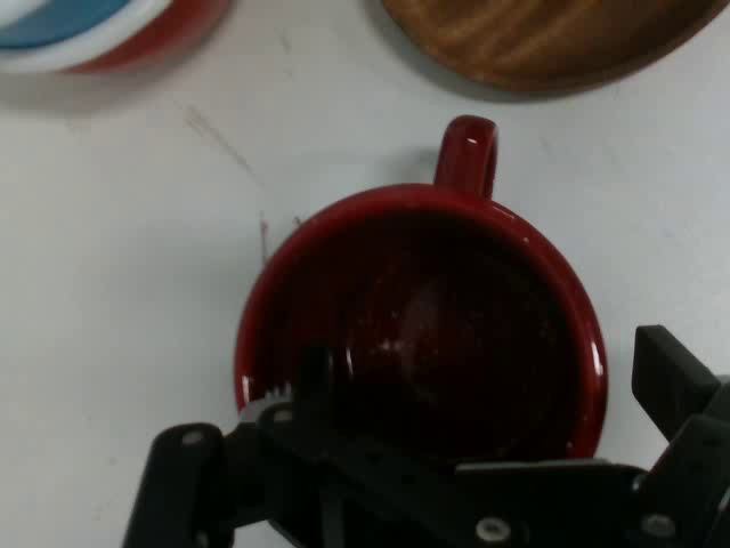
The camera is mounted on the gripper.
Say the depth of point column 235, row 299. around 283 mm
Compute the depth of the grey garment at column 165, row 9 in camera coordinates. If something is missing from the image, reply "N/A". N/A
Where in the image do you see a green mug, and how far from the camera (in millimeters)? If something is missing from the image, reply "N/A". N/A
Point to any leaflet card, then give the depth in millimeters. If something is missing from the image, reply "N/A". N/A
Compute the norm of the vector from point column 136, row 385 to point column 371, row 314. around 108 mm
